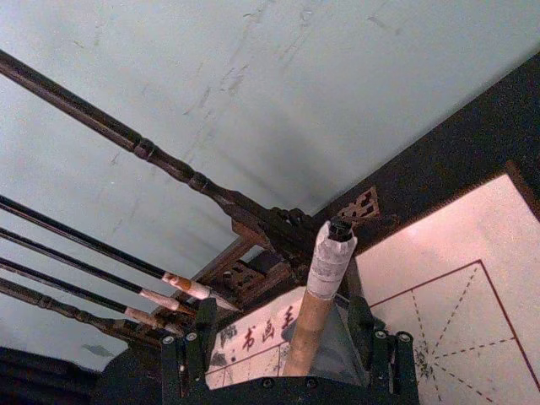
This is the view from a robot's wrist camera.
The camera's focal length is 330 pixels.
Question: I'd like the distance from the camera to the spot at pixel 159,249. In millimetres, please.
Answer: 483 mm

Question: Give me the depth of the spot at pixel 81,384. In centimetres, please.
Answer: 86.4 cm

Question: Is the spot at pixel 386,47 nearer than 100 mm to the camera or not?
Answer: Nope

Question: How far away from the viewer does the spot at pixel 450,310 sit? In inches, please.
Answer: 8.3 in

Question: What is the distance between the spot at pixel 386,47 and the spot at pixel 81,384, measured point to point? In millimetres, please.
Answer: 1031 mm

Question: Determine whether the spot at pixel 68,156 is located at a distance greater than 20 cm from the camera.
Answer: Yep

